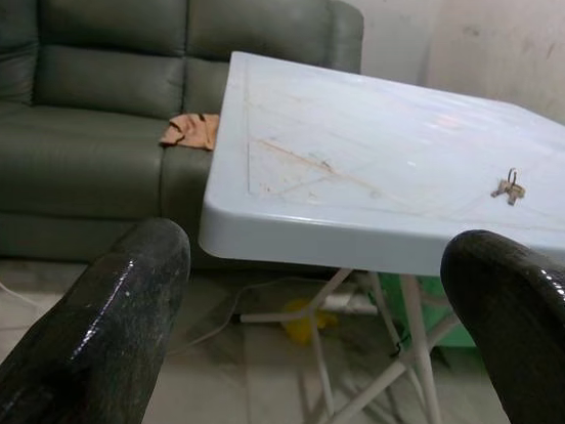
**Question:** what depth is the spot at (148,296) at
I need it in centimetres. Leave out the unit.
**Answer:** 7.6

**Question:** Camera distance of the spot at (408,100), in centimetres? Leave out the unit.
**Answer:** 82.8

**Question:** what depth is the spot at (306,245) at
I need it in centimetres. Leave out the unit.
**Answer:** 33.0

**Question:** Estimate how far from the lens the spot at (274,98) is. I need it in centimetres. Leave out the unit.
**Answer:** 66.1

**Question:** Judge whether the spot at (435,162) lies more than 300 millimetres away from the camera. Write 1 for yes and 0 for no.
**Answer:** 1

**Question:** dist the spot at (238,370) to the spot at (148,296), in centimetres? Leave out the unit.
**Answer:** 105.5

